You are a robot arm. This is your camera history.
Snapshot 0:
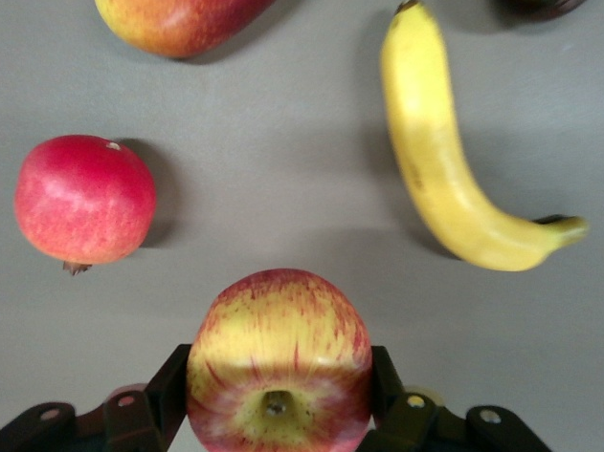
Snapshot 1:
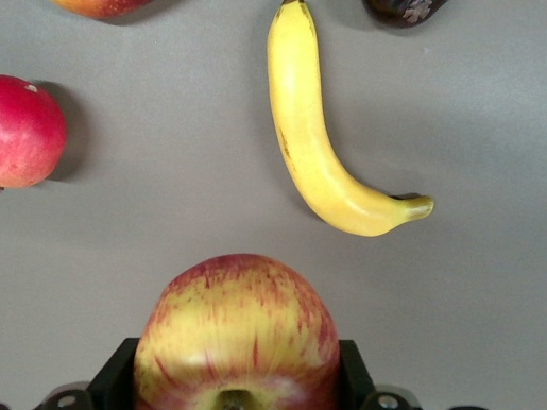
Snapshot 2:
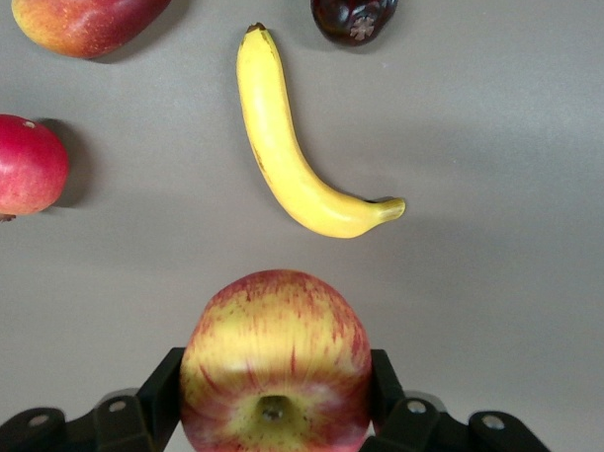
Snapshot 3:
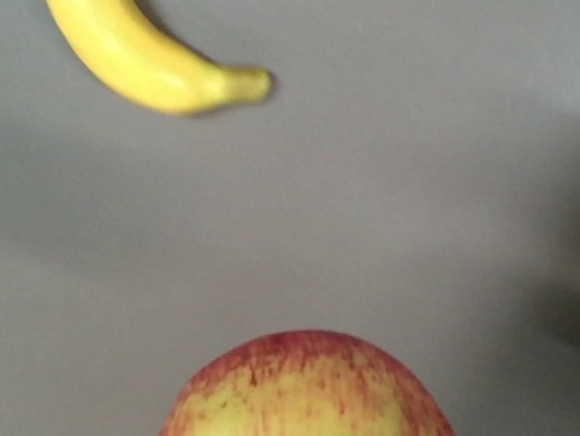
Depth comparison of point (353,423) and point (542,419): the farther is point (542,419).
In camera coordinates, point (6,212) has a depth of 413 millimeters.
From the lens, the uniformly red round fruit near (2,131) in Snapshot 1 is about 262 millimeters away.
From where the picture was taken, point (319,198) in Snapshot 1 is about 305 millimeters away.
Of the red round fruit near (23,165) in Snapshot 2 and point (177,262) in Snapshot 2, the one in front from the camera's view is the red round fruit near (23,165) in Snapshot 2.
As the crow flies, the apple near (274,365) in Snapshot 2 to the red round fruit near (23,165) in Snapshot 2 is 271 millimeters.
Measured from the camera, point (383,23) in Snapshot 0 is 235 millimeters away.
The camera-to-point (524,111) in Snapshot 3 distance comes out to 365 millimeters.
